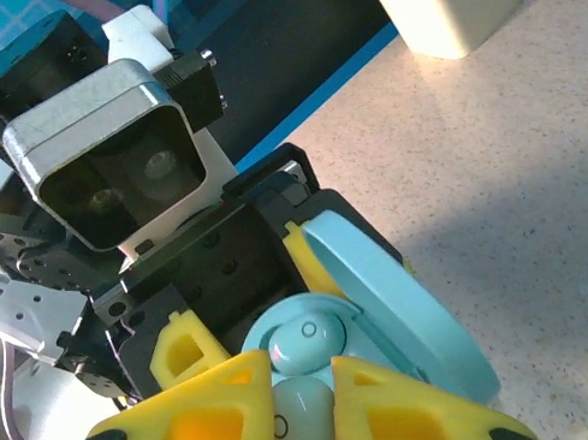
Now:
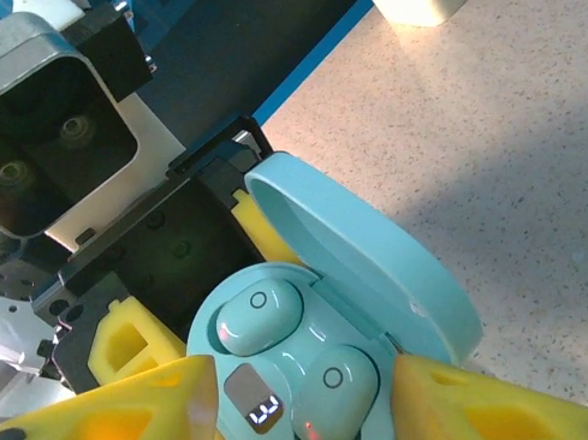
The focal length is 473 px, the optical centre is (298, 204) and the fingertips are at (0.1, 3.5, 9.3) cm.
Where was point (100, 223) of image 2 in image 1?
[158, 235]
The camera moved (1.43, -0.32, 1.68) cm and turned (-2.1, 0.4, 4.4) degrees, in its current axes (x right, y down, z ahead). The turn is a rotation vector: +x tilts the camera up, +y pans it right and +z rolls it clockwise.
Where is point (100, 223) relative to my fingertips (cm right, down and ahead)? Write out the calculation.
Same point in image 1: (158, 235)
Lens distortion: small
With the camera's turn undone = (158, 235) rotated by (2.1, -0.4, -4.4) degrees = (157, 228)
Disparity in x = 157 - 100 = 57 px
Pixels from centre = 157 - 298 = -141 px
Depth = (focal length * move right - pixels from centre * move ahead) / disparity = (473 * 1.43 - (-141) * 1.68) / 57 = (676.39 - (-236.88)) / 57 = 913.27 / 57 = 16.0 cm
Right of the camera = (x - centre x) * depth / focal length = (100 - 298) * 16.0 / 473 = -6.7 cm
Down from the camera = (y - centre y) * depth / focal length = (223 - 204) * 16.0 / 473 = 0.6 cm
Offset = (right, down, depth) - fingertips = (-6.7, 0.6, 16.0) - (0.1, 3.5, 9.3) = (-6.8, -2.9, 6.7) cm
Is that point where the fingertips would close? no
